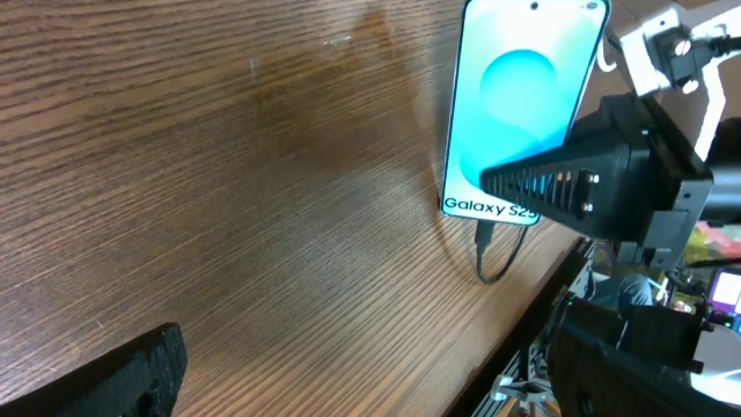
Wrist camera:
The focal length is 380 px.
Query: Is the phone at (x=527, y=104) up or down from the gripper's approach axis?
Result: Up
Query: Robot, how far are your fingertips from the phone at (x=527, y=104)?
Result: Approximately 6.8 in
